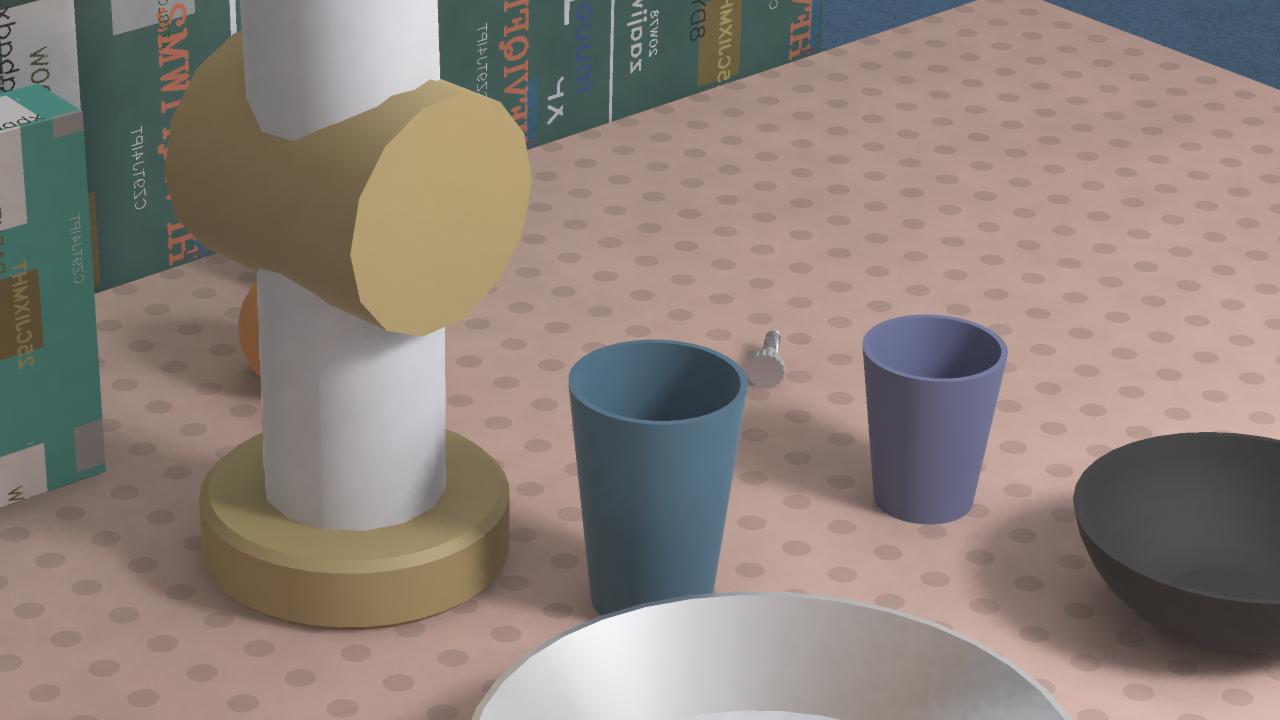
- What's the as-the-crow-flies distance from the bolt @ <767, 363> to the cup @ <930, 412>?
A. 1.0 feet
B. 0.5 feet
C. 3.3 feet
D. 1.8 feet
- B. 0.5 feet
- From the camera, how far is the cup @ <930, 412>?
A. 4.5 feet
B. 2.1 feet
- A. 4.5 feet
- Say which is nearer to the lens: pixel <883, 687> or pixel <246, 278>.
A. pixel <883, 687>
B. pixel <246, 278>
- A. pixel <883, 687>
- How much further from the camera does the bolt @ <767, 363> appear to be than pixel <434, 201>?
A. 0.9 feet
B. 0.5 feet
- A. 0.9 feet
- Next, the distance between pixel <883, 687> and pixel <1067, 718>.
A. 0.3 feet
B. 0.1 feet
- A. 0.3 feet
